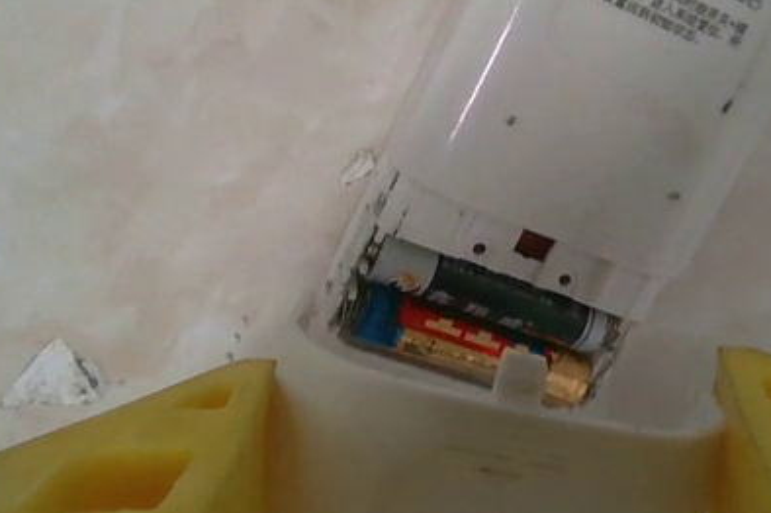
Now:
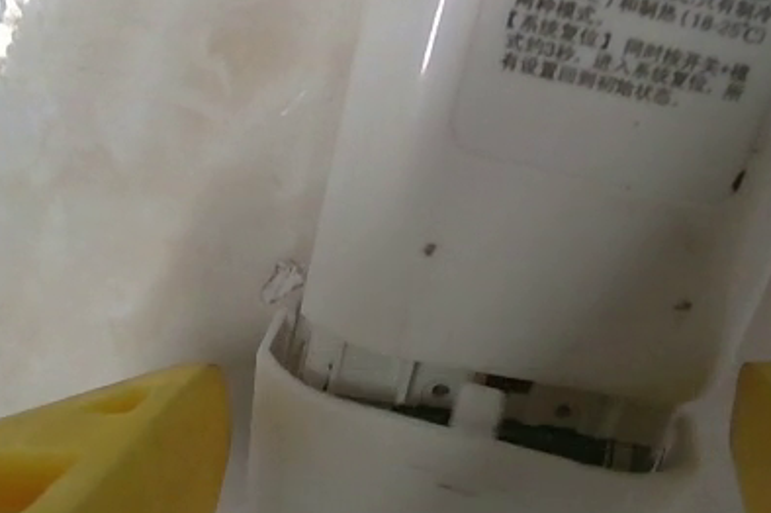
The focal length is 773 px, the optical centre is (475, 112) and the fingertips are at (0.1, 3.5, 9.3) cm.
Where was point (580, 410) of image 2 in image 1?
[578, 279]
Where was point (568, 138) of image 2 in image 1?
[624, 53]
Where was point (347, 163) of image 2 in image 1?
[458, 51]
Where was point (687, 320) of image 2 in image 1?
[674, 207]
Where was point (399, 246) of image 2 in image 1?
[489, 116]
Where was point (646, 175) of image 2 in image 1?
[669, 90]
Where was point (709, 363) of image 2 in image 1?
[683, 243]
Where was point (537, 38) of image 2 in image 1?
out of view
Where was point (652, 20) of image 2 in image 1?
out of view
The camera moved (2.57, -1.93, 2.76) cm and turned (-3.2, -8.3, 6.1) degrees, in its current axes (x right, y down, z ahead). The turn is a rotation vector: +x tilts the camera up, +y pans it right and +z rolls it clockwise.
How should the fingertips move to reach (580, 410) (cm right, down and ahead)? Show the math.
Match in image 1: (578, 279)
Lens distortion: small
With the camera's turn undone = (578, 279) rotated by (3.2, 8.3, -6.1) degrees = (709, 221)
Disparity in y = 221 - 410 = -189 px
Pixels from centre = 221 - 112 = 109 px
Depth = (focal length · move down - pixels from centre · move ahead) / disparity = (773 · (-1.93) - 109 · 2.76) / (-189) = (-1491.89 - 300.84) / (-189) = -1792.73 / (-189) = 9.5 cm
Right of the camera = (x - centre x) · depth / focal length = (580 - 475) · 9.5 / 773 = 1.3 cm
Down from the camera = (y - centre y) · depth / focal length = (410 - 112) · 9.5 / 773 = 3.7 cm
Offset = (right, down, depth) - fingertips = (1.3, 3.7, 9.5) - (0.1, 3.5, 9.3) = (1.2, 0.2, 0.2) cm
Between the fingers? yes
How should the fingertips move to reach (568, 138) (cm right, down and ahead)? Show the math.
Match in image 1: (624, 53)
Lens distortion: small
With the camera's turn undone = (624, 53) rotated by (3.2, 8.3, -6.1) degrees = (736, -16)
Disparity in x = 736 - 568 = 168 px
Pixels from centre = 736 - 475 = 261 px
Depth = (focal length · move right - pixels from centre · move ahead) / disparity = (773 · 2.57 - 261 · 2.76) / 168 = (1986.61 - 720.36) / 168 = 1266.25 / 168 = 7.5 cm
Right of the camera = (x - centre x) · depth / focal length = (568 - 475) · 7.5 / 773 = 0.9 cm
Down from the camera = (y - centre y) · depth / focal length = (138 - 112) · 7.5 / 773 = 0.3 cm
Offset = (right, down, depth) - fingertips = (0.9, 0.3, 7.5) - (0.1, 3.5, 9.3) = (0.8, -3.2, -1.8) cm
Between the fingers? no
